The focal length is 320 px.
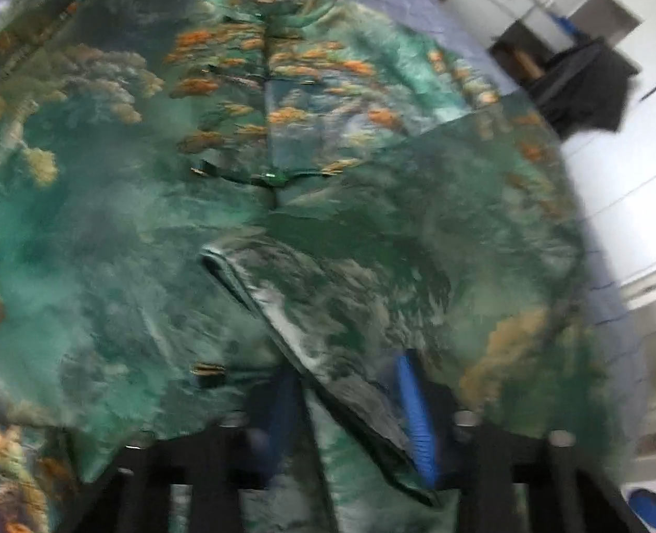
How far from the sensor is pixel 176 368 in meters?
0.109

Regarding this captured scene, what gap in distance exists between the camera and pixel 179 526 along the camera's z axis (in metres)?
0.081

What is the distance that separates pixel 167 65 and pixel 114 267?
0.156m

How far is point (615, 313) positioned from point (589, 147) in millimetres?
1917

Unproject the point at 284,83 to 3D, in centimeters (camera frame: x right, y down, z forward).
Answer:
(-3.4, -13.3, 20.6)

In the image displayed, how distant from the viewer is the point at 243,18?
0.221 metres

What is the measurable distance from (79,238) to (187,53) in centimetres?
16.4

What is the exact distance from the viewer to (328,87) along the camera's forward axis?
0.218m

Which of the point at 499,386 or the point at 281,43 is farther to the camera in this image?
the point at 281,43

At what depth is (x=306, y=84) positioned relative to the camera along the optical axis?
0.213 meters

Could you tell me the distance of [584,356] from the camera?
200 mm

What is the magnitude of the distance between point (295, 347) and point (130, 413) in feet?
0.232

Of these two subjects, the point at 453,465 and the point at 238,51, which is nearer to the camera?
the point at 453,465

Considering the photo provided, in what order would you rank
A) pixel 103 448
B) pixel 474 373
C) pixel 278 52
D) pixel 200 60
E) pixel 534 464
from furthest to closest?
pixel 278 52 → pixel 200 60 → pixel 474 373 → pixel 103 448 → pixel 534 464

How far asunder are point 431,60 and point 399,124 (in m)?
0.137

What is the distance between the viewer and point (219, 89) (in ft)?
0.593

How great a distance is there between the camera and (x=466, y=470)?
0.061 m

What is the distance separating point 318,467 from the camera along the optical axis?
0.368 ft

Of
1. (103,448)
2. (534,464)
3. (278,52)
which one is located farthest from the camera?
(278,52)

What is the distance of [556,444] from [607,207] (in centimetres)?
219.7

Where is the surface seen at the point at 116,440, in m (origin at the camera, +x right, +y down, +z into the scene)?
(-0.081, 0.063, 0.088)

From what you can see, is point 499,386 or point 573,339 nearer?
point 499,386

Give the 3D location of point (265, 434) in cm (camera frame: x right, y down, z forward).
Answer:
(-1.6, 4.2, 7.2)
